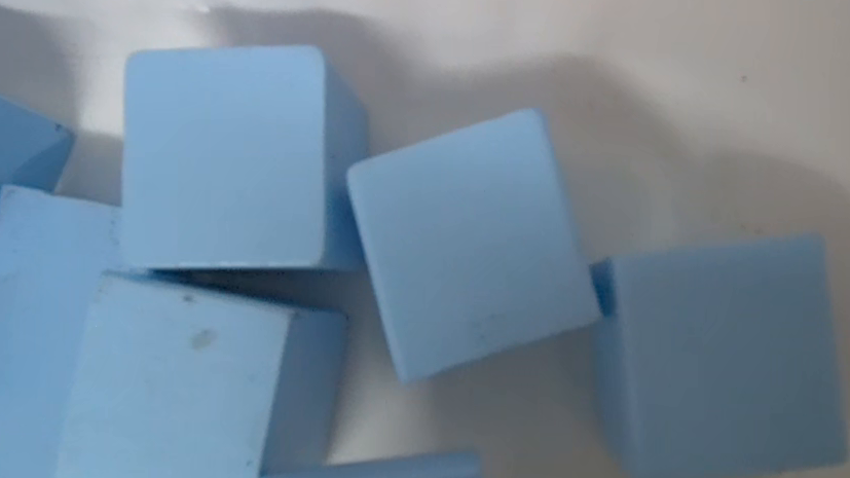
What does the blue cube at (464, 206) measure across, in millimetres?
=> 29 mm
In this picture, how far from the camera is the blue cube at (464, 206), in millimetres?
=> 98 mm
